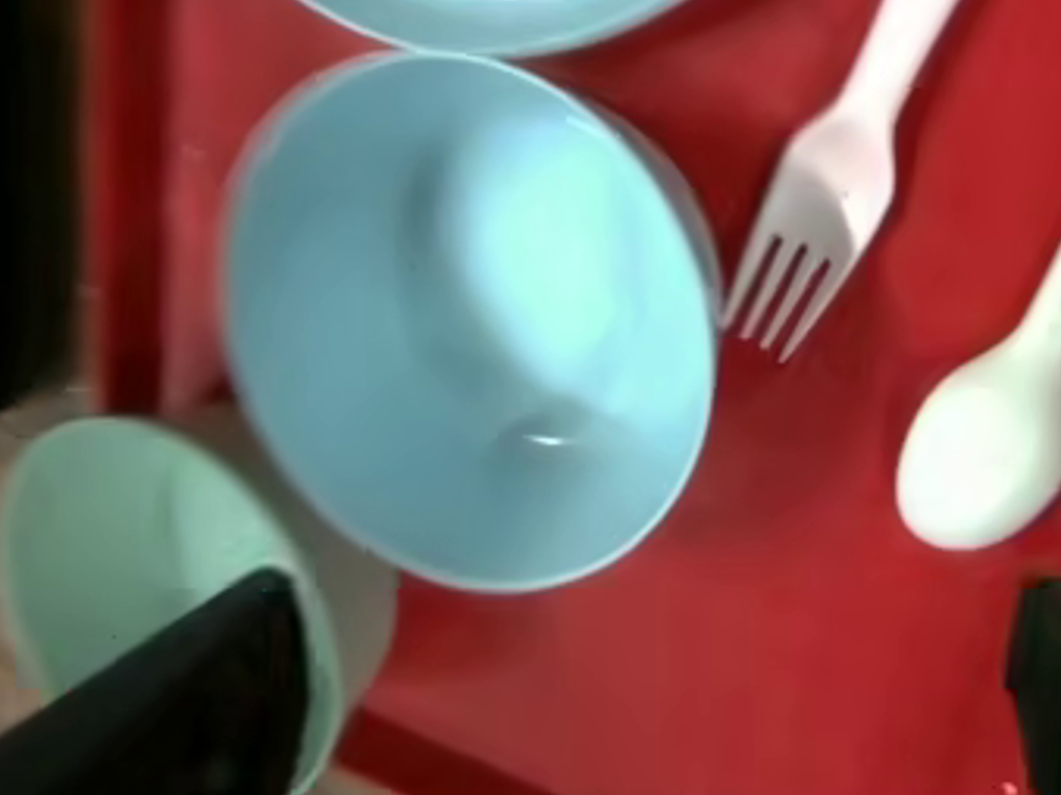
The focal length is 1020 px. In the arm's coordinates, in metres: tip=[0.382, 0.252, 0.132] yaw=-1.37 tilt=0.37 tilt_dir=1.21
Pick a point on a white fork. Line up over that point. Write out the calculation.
White fork: at (787, 264)
Spot straight below the gripper: (858, 264)
Offset right in the image ≈ -0.015 m
Offset up in the image ≈ -0.001 m
Image right, in the arm's axes = (cos(yaw), sin(yaw)) = (cos(-1.37), sin(-1.37)) = (0.199, -0.980)
Image up, in the arm's axes = (-sin(yaw), cos(yaw)) = (0.980, 0.199)
Move = offset right × image right + offset up × image up = -0.015 × (0.199, -0.980) + (-0.001) × (0.980, 0.199) = (-0.004, 0.015) m
Goal = tip + move = (0.382, 0.252) + (-0.004, 0.015) = (0.378, 0.267) m
Distance to move = √((-0.004)² + 0.015²) = 0.016 m
Lined up already (within 0.02 m)? 0.016 < 0.02, so yes
